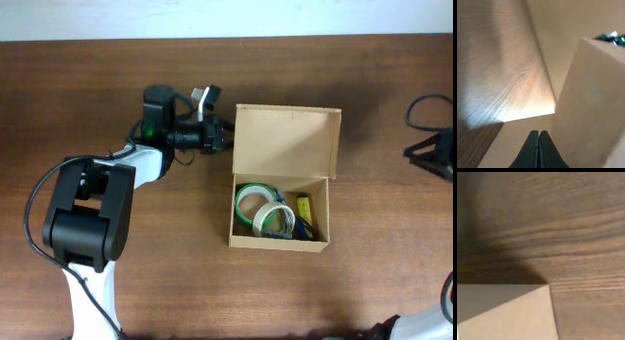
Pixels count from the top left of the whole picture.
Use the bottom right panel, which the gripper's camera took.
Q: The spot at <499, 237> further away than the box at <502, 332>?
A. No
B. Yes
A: B
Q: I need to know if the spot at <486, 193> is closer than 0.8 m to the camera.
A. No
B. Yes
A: B
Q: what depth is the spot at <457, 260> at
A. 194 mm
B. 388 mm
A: B
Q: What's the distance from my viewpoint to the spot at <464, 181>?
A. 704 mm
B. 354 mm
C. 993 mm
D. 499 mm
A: B
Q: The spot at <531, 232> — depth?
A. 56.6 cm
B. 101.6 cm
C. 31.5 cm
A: C
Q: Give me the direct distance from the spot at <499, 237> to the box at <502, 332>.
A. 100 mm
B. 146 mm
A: A
